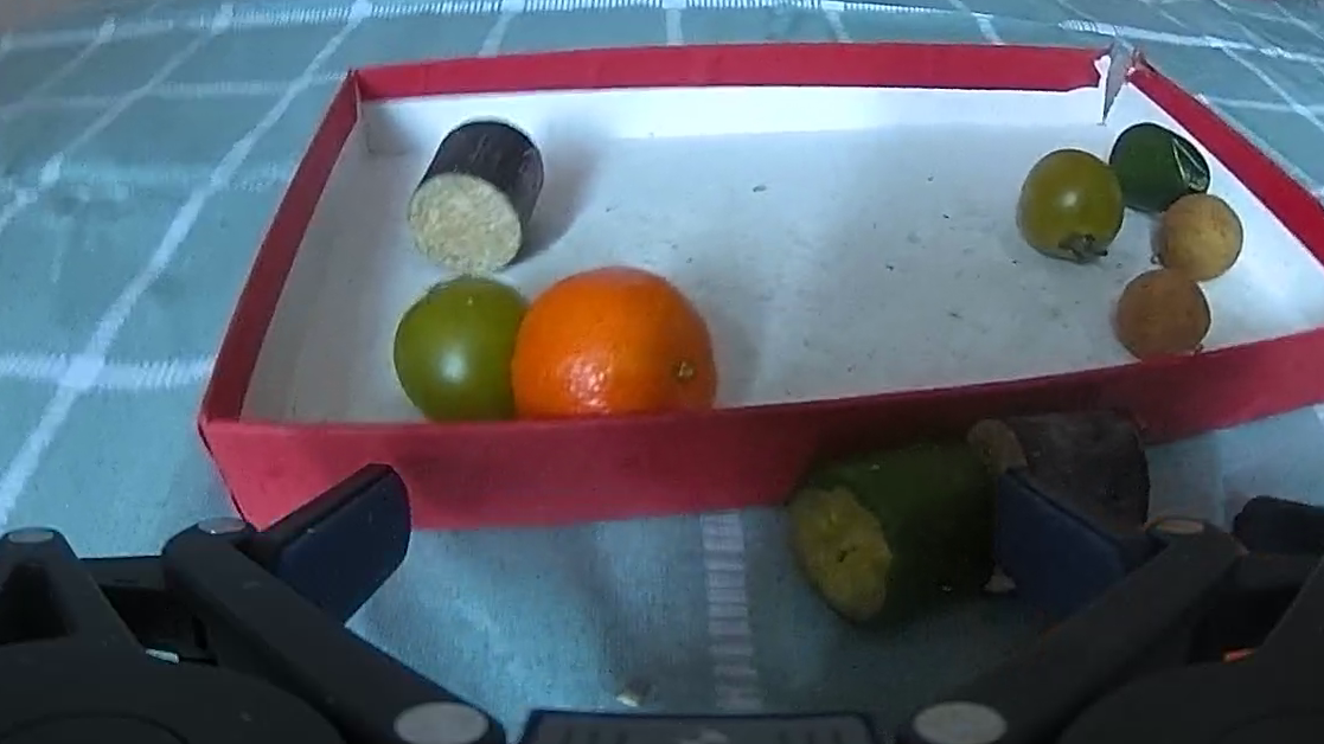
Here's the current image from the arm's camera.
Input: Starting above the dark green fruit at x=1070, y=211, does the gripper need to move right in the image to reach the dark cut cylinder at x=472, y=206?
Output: no
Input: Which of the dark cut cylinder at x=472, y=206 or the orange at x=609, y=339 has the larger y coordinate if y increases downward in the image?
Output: the orange
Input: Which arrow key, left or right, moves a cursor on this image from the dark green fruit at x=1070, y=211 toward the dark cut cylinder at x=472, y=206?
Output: left
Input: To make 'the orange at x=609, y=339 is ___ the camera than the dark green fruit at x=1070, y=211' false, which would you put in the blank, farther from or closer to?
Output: farther from
